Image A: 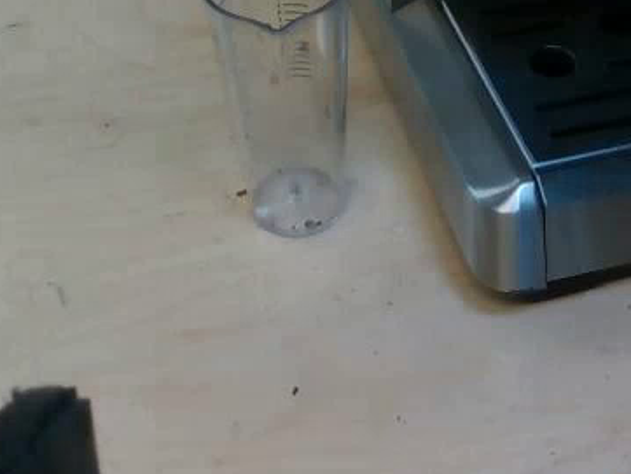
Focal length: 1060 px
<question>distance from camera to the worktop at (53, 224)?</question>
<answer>452 millimetres</answer>
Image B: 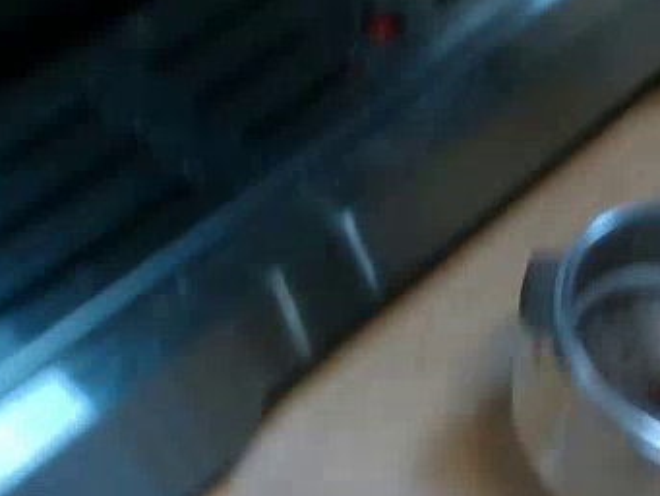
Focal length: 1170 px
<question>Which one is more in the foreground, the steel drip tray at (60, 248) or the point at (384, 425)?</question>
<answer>The steel drip tray at (60, 248)</answer>
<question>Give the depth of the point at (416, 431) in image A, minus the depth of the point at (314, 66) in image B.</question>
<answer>106 millimetres</answer>
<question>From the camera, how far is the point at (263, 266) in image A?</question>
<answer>429 millimetres</answer>
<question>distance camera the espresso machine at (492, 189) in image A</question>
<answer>377 millimetres</answer>
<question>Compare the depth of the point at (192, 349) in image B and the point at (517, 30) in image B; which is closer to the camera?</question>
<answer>The point at (192, 349) in image B</answer>
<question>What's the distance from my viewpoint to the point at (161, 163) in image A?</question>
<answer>473 millimetres</answer>
